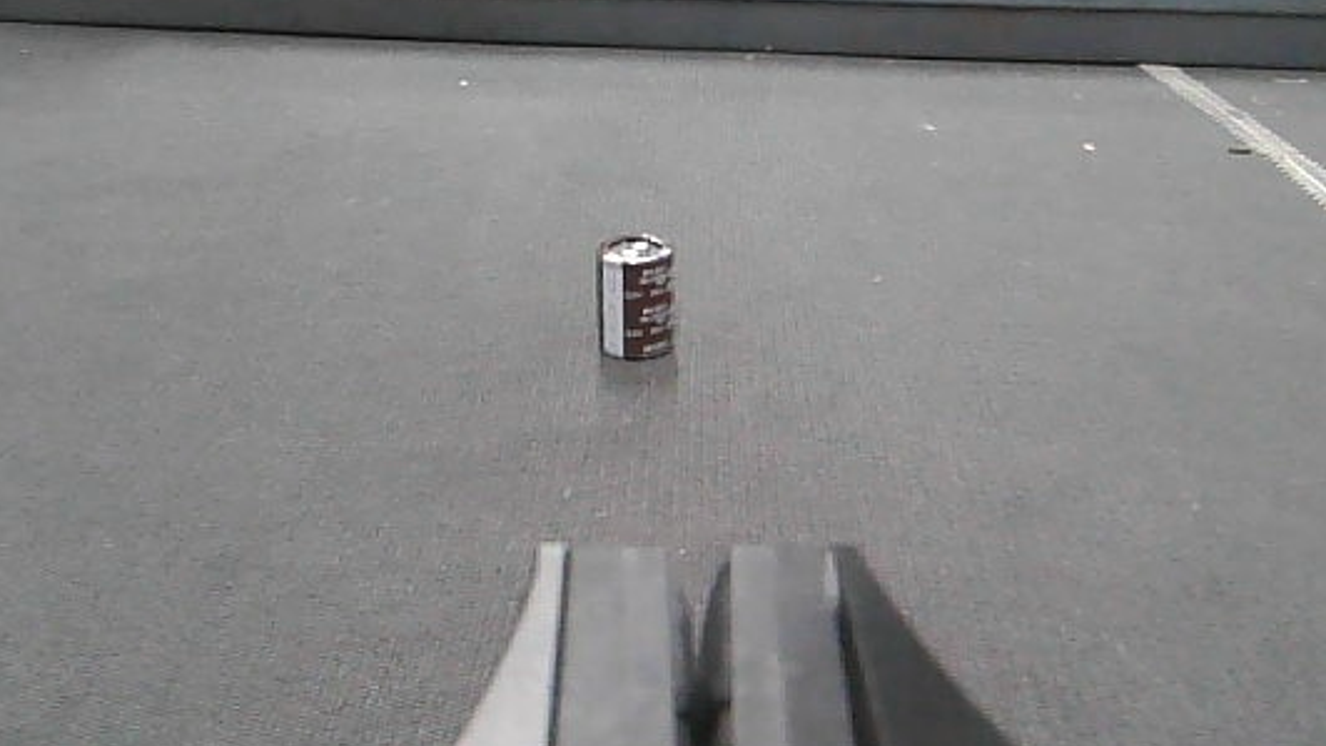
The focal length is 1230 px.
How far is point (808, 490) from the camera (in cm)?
40.1
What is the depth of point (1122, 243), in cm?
59.8
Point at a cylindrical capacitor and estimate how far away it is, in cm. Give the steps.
Position in the image: (636, 295)
Edge pixels: (636, 235), (636, 360)
Apparent size = 360 - 235 = 125 px
Actual size ≈ 4.8 cm
Distance = focal length × actual size / apparent size = 1230 × 4.8 / 125 = 47.2 cm
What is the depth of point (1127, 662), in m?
0.33
